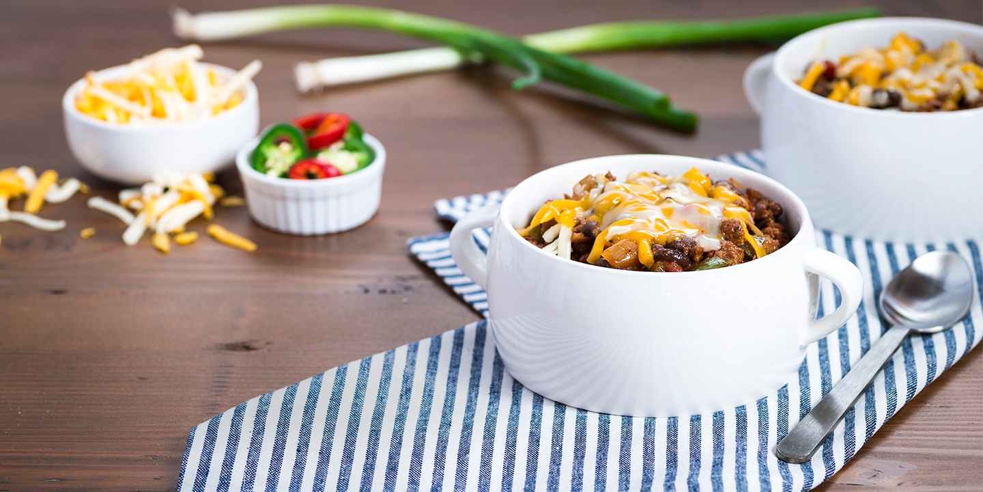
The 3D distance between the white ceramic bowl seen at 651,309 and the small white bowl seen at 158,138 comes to 31 cm.
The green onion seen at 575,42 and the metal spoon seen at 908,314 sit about 43 cm from each other.
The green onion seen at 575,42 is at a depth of 93 cm.
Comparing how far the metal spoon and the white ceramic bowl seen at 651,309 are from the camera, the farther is the metal spoon.
